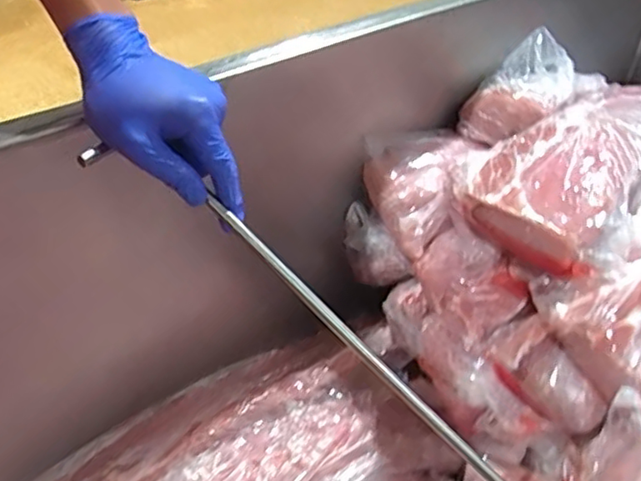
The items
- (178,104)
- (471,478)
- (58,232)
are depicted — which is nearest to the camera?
(178,104)

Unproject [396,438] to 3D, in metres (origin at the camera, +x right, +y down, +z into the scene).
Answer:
(0.085, 0.219, 0.684)

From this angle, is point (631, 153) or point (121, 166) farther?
point (121, 166)

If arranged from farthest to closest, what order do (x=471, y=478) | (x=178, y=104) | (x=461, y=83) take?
(x=461, y=83), (x=471, y=478), (x=178, y=104)

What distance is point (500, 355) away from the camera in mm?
599

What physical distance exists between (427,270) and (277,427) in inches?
9.36

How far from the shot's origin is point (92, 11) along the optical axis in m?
0.426

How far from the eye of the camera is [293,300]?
0.853 m

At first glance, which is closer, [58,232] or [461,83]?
[461,83]

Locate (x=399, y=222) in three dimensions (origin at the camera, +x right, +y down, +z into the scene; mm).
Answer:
(88, -19, 678)

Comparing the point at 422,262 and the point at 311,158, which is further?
the point at 311,158

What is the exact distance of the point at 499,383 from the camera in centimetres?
61.1

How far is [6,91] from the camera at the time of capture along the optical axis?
1865 millimetres

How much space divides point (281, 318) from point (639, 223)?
1.542 feet

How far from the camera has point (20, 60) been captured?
192.3cm

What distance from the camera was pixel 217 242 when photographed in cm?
86.5

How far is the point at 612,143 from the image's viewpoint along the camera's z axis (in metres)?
0.579

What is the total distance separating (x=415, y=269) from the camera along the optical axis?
0.682m

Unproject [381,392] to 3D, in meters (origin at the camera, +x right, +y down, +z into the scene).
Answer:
(0.075, 0.184, 0.750)

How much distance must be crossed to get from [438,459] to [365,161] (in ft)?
1.142

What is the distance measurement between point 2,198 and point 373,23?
1.779 ft

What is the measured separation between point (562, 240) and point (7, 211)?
0.683 m

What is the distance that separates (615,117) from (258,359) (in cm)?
50.0
